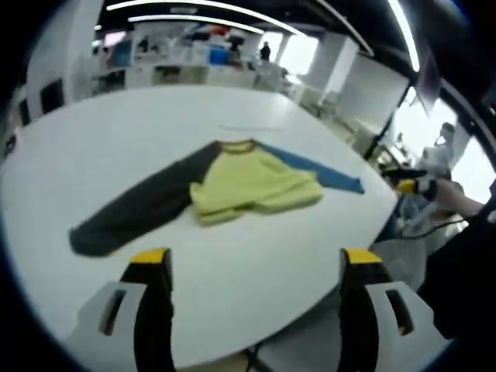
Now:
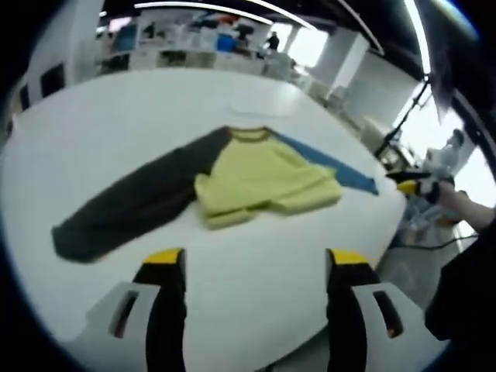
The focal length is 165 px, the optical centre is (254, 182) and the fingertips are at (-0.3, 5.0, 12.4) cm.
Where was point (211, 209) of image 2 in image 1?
[202, 210]
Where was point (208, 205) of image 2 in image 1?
[200, 207]
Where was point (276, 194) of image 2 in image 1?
[259, 197]
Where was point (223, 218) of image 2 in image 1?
[213, 217]
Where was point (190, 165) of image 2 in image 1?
[185, 175]
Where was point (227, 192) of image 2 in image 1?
[218, 196]
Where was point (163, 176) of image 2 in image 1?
[164, 185]
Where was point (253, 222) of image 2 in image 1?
[239, 220]
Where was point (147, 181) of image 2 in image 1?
[150, 190]
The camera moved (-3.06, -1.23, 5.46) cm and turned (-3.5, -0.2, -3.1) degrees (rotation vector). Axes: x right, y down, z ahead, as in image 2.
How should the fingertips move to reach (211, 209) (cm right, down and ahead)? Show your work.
In image 1: (202, 210)
Lens distortion: small
Without the rotation = (202, 210) rotated by (3.5, 0.2, 3.1) degrees = (202, 197)
Disparity in y = 197 - 209 = -12 px
Pixels from centre = 197 - 182 = 15 px
Depth = (focal length * move down - pixels from centre * move ahead) / disparity = (165 * (-1.23) - 15 * 5.46) / (-12) = (-202.95 - 81.9) / (-12) = -284.85 / (-12) = 23.7 cm
Right of the camera ≈ -6.4 cm
Down from the camera ≈ 4.0 cm
From the fingertips = (right, down, depth) - fingertips = (-6.4, 4.0, 23.7) - (-0.3, 5.0, 12.4) = (-6.1, -1.0, 11.3) cm
Between the fingers? no
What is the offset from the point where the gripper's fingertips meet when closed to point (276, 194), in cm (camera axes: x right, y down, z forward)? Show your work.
In image 1: (259, 197)
Lens distortion: small
Without the rotation = (259, 197) rotated by (3.5, 0.2, 3.1) degrees = (259, 187)
Disparity in x = 259 - 276 = -17 px
Pixels from centre = 259 - 254 = 5 px
Depth = (focal length * move right - pixels from centre * move ahead) / disparity = (165 * (-3.06) - 5 * 5.46) / (-17) = (-504.9 - 27.3) / (-17) = -532.2 / (-17) = 31.3 cm
Right of the camera = (x - centre x) * depth / focal length = (276 - 254) * 31.3 / 165 = 4.2 cm
Down from the camera = (y - centre y) * depth / focal length = (194 - 182) * 31.3 / 165 = 2.3 cm
From the fingertips = (right, down, depth) - fingertips = (4.2, 2.3, 31.3) - (-0.3, 5.0, 12.4) = (4.5, -2.7, 18.9) cm
Between the fingers? no
